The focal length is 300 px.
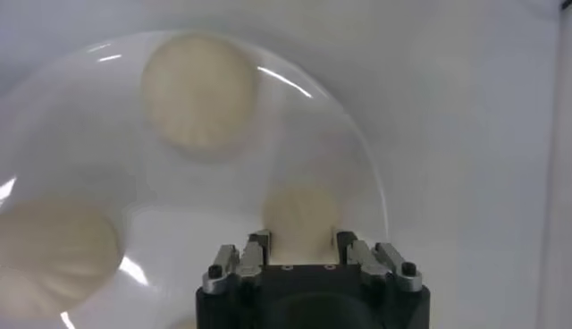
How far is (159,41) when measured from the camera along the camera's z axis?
0.21 m

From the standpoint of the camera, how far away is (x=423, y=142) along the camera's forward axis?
0.27 meters

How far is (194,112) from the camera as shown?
0.24 m

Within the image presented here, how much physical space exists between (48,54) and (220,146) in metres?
0.14

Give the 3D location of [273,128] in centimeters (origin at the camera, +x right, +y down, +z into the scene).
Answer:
(-1.3, -3.6, 25.5)

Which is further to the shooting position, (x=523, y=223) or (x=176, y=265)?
(x=523, y=223)

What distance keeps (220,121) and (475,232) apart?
264mm

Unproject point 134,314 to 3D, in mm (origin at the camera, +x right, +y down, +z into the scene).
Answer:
(-129, 120, 244)

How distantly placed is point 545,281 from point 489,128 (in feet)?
0.57

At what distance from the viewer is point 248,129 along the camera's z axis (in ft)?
0.83

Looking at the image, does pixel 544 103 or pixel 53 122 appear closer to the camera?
pixel 53 122

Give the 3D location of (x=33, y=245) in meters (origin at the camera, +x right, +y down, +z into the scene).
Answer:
(-0.201, 0.059, 0.229)

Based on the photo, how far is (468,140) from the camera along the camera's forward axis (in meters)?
0.28

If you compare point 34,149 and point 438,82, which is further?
point 438,82

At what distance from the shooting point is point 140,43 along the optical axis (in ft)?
0.68

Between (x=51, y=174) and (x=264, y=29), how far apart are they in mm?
209

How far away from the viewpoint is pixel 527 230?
0.30m

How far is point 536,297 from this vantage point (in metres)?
0.30

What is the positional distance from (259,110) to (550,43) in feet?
1.01

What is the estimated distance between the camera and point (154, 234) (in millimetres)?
248

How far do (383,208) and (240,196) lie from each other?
0.13 metres
